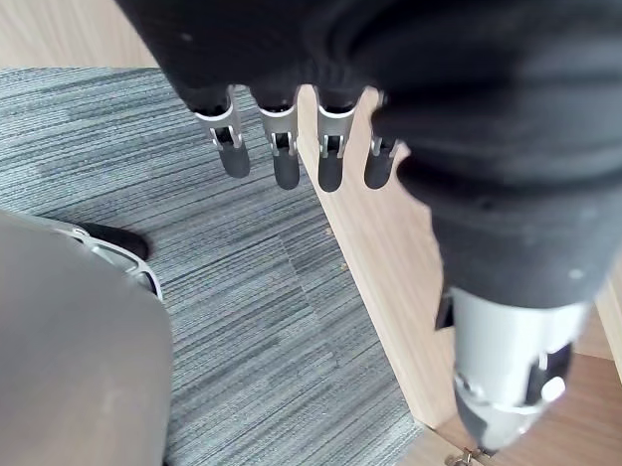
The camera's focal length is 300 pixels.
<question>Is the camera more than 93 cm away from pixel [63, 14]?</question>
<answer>no</answer>
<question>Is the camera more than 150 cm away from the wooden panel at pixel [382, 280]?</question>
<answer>no</answer>
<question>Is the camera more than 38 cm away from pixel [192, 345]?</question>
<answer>yes</answer>
